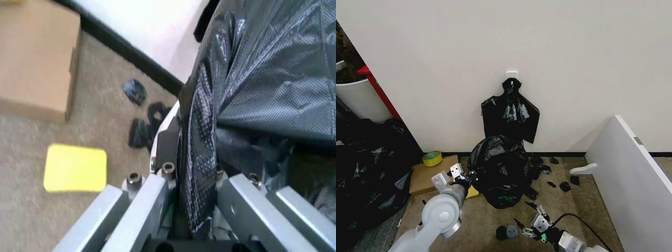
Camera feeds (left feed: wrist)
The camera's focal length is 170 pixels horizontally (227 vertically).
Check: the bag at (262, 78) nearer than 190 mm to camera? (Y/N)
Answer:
Y.
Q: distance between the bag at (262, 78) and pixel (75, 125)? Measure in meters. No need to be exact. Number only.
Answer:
0.39
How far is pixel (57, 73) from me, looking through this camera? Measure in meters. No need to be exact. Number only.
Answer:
0.34
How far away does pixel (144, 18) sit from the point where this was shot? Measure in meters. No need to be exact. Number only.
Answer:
0.40
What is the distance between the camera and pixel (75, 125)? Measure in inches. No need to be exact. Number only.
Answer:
15
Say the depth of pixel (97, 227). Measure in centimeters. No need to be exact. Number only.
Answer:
6
